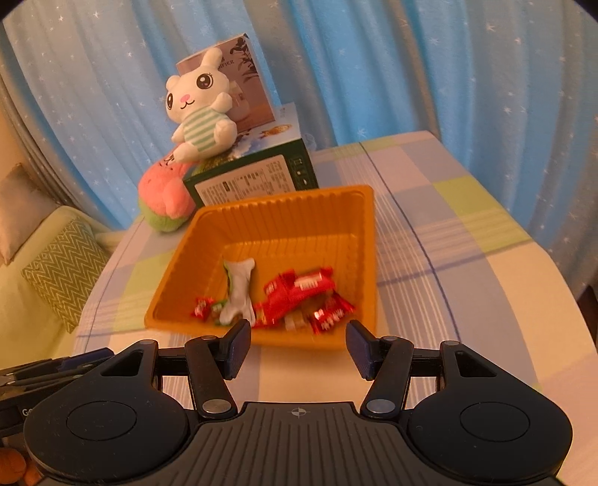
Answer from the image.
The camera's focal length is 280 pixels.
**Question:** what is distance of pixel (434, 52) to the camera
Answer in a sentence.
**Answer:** The camera's distance to pixel (434, 52) comes out to 44.5 centimeters.

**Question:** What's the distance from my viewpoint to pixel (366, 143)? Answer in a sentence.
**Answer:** The camera sees pixel (366, 143) at a depth of 58.5 centimeters.

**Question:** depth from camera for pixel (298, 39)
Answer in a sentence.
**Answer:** The camera sees pixel (298, 39) at a depth of 45.9 centimeters.

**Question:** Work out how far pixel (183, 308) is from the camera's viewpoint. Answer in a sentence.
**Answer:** As far as I can tell, pixel (183, 308) is 35.5 centimeters from the camera.

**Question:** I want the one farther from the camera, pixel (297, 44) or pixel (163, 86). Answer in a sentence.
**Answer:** Out of pixel (297, 44) and pixel (163, 86), the one further from the camera is pixel (163, 86).

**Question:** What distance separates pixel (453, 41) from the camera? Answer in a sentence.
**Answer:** The z-distance from the camera to pixel (453, 41) is 41.7 centimeters.

